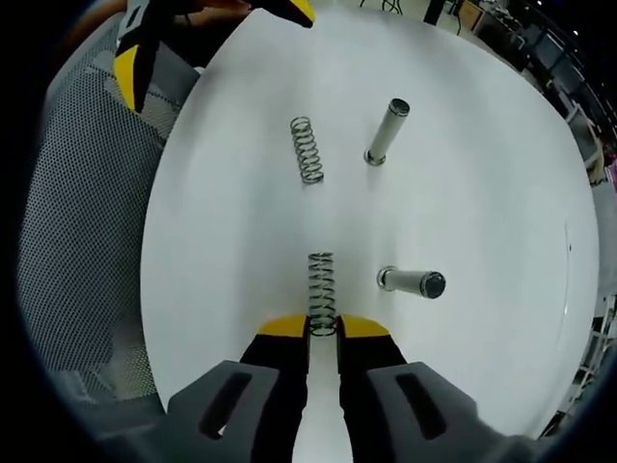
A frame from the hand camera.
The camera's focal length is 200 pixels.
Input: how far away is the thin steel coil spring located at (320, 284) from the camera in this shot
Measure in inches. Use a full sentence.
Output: The thin steel coil spring located at (320, 284) is at a depth of 5.0 inches.
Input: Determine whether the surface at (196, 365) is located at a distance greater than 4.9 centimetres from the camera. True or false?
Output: true
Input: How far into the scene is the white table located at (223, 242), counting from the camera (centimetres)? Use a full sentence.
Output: The camera is separated from the white table located at (223, 242) by 13.2 centimetres.
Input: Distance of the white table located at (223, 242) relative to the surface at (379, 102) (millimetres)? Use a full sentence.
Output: distance from the surface at (379, 102) to the white table located at (223, 242) is roughly 178 millimetres
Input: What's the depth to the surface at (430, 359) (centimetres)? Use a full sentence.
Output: The distance between the lens and the surface at (430, 359) is 11.4 centimetres.
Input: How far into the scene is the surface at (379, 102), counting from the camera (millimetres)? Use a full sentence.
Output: The distance between the lens and the surface at (379, 102) is 157 millimetres.
